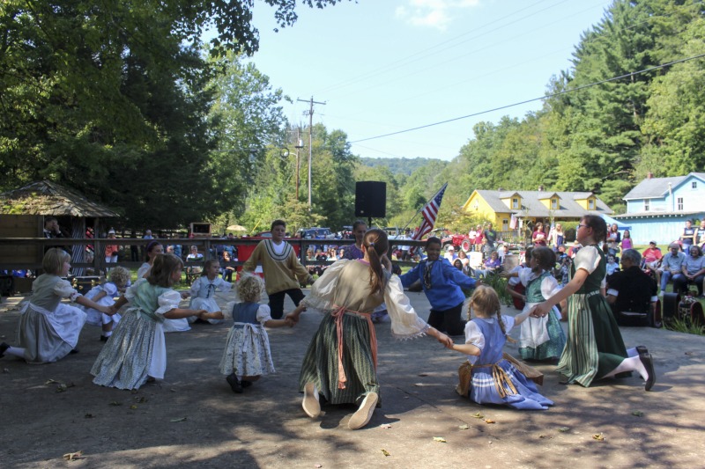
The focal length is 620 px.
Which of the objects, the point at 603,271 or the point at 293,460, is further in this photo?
the point at 603,271

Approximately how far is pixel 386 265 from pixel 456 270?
3.09 m

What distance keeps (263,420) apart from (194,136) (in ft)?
87.2

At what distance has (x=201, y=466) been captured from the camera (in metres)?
4.07

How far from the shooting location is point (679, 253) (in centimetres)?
1661

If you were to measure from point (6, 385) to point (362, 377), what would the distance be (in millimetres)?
3621

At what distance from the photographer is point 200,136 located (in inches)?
1192

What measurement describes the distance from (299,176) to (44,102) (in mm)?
40900

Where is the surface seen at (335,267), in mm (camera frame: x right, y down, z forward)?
(-152, 287, 5465)

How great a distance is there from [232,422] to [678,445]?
3.40m

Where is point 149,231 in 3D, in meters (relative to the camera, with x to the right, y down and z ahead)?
(-8.24, -0.11, 25.16)

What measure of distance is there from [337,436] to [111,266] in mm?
10774

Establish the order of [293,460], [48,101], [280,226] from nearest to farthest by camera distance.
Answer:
[293,460] → [280,226] → [48,101]

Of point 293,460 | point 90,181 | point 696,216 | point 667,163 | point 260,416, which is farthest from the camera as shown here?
point 667,163

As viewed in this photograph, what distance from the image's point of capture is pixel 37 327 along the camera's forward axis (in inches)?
278

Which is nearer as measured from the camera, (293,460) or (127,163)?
(293,460)

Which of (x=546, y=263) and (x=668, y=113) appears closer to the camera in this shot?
(x=546, y=263)

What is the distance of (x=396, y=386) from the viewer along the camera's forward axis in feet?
20.4

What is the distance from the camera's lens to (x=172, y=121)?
94.9 feet

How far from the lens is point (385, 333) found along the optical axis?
9.34 metres

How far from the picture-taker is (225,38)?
44.0ft

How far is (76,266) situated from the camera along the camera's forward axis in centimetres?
1320

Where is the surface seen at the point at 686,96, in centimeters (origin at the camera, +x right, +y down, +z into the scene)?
(3207, -1327, 5944)
